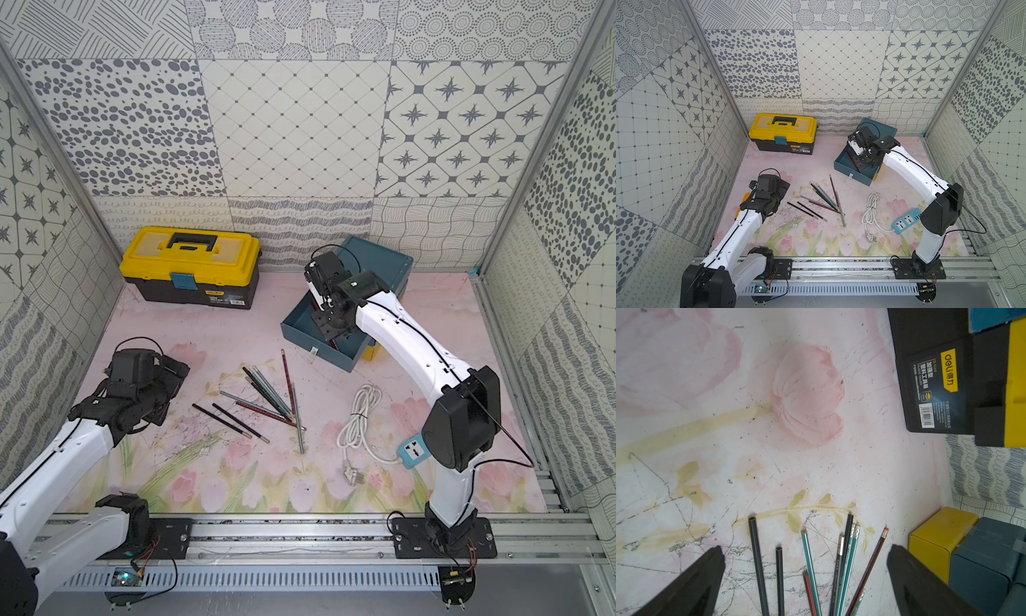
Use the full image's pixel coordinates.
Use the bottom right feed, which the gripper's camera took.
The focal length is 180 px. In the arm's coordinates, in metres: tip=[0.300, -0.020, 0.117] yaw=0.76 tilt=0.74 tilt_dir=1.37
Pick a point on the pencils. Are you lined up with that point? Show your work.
Pencils: pixel (810, 565)
Spot straight below the gripper: (746, 506)
Offset right in the image ≈ 0.079 m
Offset up in the image ≈ -0.089 m
Image right, in the arm's axes = (cos(yaw), sin(yaw)) = (cos(0.76), sin(0.76)) = (0.725, 0.689)
Image up, in the arm's axes = (-sin(yaw), cos(yaw)) = (-0.689, 0.725)
Move = offset right × image right + offset up × image up = 0.079 × (0.725, 0.689) + (-0.089) × (-0.689, 0.725) = (0.119, -0.010) m
Goal = tip + move = (0.300, -0.020) + (0.119, -0.010) = (0.419, -0.030) m
Length of the move = √(0.119² + (-0.010)²) = 0.119 m
Lined up (within 0.02 m)? 0.119 ≥ 0.02, so no
